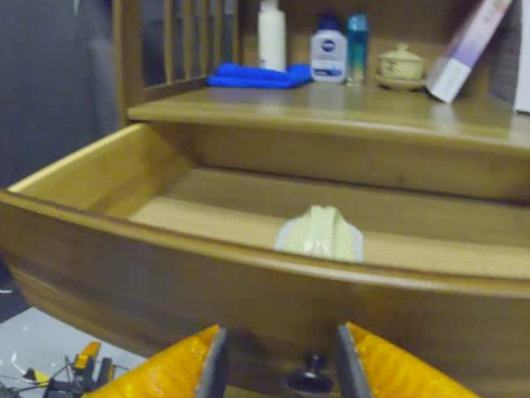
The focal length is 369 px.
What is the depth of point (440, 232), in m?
0.354
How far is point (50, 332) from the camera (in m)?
0.796
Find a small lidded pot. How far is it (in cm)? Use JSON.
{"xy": [401, 65], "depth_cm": 52.1}
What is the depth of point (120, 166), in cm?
36.0
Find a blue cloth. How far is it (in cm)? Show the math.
Pixel: (261, 75)
Opposite edges: (210, 75), (311, 77)
Size in the image = √((311 - 210)² + (77 - 75)²) = 101 px
Actual size ≈ 15.8 cm
Distance from the camera = focal length · actual size / size in the image = 369 · 15.8 / 101 = 57.7 cm
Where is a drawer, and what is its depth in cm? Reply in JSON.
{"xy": [184, 288], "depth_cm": 16.8}
